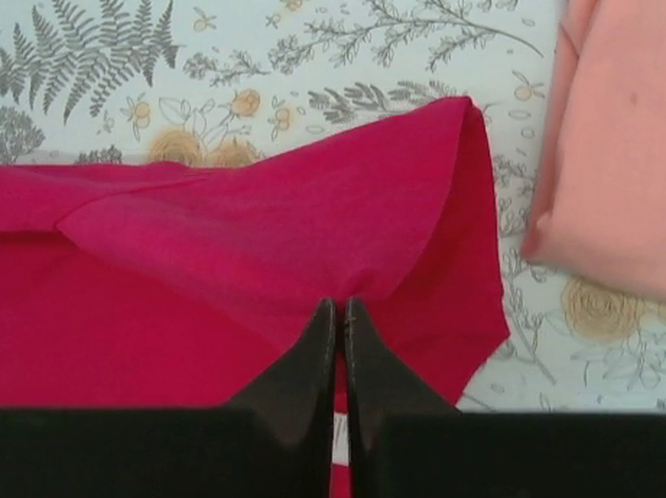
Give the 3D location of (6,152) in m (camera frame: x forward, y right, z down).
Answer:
(0.391, -0.224, -0.067)

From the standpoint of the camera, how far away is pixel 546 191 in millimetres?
269

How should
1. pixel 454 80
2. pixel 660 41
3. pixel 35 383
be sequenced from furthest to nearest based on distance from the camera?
1. pixel 35 383
2. pixel 454 80
3. pixel 660 41

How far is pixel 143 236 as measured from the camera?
25.8 centimetres

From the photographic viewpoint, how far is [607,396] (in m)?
0.279

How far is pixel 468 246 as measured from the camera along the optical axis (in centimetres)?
28.8

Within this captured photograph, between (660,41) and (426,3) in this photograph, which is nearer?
(660,41)

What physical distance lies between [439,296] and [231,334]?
12.4cm

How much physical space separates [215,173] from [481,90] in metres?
0.154

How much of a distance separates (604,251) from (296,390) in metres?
0.205

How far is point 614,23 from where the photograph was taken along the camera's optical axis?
249mm

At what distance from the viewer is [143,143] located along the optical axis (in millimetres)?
364

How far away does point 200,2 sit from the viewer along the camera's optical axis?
0.366 m

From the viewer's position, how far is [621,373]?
0.279 meters

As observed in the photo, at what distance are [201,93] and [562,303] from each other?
0.247 metres

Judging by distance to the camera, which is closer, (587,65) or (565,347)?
(587,65)

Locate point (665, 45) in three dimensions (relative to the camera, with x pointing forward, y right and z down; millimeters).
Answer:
(244, 147, -90)

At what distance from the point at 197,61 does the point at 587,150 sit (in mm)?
242

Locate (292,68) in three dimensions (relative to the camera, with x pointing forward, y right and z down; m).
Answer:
(0.344, -0.024, -0.110)

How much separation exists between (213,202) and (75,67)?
0.603ft

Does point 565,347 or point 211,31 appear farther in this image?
point 211,31

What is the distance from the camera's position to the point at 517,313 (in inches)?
11.60

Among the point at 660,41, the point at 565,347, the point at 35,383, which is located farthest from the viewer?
the point at 35,383
